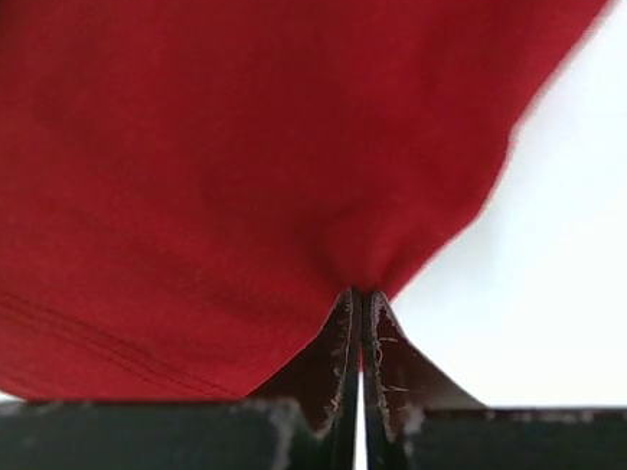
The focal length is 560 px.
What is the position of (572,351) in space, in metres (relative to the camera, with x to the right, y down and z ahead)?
(0.078, 0.035, 0.162)

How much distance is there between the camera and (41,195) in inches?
6.49

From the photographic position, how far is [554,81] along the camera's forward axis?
13.3 centimetres

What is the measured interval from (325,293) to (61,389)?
0.305ft

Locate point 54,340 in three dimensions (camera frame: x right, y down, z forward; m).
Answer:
(-0.080, 0.033, 0.181)

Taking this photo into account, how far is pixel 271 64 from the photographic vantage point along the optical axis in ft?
0.474

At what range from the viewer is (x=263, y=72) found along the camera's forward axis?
5.73 inches

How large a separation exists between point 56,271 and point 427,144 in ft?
0.374

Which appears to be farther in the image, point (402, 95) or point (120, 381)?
point (120, 381)

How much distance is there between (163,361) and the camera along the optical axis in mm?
178

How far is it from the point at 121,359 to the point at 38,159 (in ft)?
0.211

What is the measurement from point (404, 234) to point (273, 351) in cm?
5.3

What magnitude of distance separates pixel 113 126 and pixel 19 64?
0.027 m

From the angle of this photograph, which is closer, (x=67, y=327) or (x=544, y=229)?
(x=544, y=229)

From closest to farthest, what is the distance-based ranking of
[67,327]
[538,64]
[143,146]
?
[538,64], [143,146], [67,327]

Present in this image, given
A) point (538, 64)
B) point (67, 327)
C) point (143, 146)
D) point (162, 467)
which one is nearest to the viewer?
point (162, 467)

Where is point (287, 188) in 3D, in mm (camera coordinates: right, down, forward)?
(-7, -13, 154)

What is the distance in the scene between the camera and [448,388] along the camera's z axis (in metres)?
0.084

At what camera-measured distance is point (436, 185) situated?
5.78 inches

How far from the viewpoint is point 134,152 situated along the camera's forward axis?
0.512ft

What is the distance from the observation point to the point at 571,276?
0.500ft

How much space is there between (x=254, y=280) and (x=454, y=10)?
0.291ft

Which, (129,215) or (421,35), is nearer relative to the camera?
(421,35)
